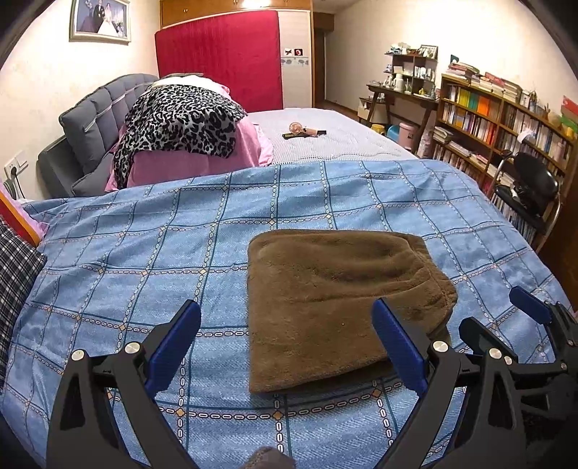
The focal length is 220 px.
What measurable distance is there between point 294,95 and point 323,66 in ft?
7.93

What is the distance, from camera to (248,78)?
245.1cm

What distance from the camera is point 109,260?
1.251ft

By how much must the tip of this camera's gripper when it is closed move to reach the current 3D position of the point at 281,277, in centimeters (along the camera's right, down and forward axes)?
(-0.6, 1.5, 15.2)

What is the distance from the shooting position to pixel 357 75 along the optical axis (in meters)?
3.16

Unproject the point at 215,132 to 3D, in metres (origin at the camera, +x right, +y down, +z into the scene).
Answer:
(-0.301, -0.448, 0.837)

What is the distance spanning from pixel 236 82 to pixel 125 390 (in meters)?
3.32

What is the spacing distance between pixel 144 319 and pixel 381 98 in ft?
11.75

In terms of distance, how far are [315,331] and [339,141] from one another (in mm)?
1396

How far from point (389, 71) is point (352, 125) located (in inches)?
64.83

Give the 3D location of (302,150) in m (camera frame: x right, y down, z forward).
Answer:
(0.092, -0.508, 1.222)

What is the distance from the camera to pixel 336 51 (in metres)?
3.46

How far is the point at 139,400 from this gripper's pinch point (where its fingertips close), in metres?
0.10

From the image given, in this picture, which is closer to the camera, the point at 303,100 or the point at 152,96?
the point at 152,96

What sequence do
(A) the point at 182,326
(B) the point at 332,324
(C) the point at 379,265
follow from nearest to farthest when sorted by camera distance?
(A) the point at 182,326, (B) the point at 332,324, (C) the point at 379,265

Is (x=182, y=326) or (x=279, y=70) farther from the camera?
(x=279, y=70)

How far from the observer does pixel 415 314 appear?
23.4 centimetres

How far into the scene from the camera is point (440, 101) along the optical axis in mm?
1604

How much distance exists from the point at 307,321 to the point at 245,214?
12.09 inches

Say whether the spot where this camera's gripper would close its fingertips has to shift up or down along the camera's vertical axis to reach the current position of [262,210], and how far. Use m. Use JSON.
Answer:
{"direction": "up", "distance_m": 0.097}

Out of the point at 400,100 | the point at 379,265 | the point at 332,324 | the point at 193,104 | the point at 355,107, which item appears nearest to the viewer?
the point at 332,324

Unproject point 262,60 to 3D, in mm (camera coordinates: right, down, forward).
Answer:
(-324, -2449, 2333)

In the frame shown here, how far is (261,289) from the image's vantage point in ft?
0.91

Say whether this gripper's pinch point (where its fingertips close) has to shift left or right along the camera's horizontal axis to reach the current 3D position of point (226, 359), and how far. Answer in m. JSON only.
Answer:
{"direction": "left", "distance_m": 0.082}

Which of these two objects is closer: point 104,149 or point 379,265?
point 379,265

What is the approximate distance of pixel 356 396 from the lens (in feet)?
0.73

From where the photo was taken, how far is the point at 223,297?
13.60 inches
